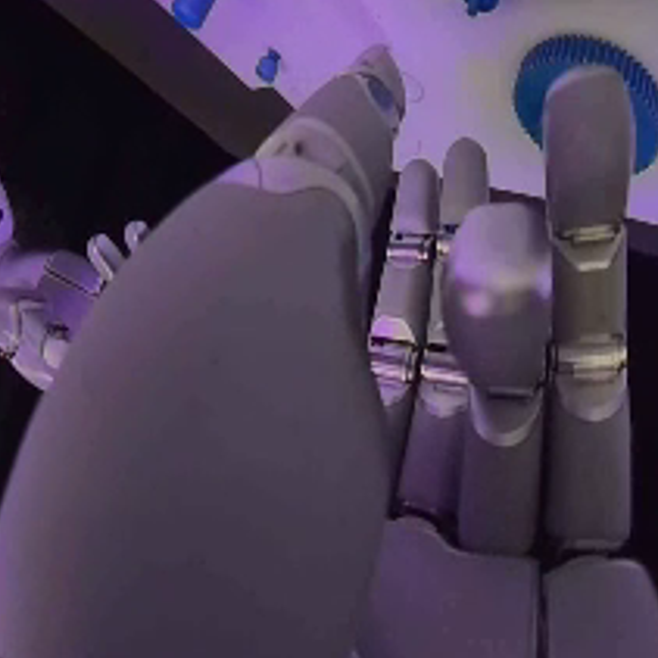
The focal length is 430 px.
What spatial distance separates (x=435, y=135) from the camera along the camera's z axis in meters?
0.239

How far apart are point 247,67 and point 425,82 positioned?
13.8 centimetres

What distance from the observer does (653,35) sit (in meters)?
0.094

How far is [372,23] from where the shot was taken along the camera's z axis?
0.173 meters

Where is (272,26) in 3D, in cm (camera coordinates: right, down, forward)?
(-3.1, -13.4, 20.6)

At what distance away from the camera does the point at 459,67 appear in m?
0.170

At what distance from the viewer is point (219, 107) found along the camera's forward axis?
19.84 inches

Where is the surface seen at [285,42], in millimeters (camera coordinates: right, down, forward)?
(-25, -132, 217)

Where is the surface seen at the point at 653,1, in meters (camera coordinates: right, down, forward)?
(0.095, -0.072, 0.085)

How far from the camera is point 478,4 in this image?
0.109 metres

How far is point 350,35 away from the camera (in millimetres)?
188

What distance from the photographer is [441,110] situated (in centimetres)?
21.1

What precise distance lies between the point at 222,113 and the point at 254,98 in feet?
0.454

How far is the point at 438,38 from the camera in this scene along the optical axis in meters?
0.160
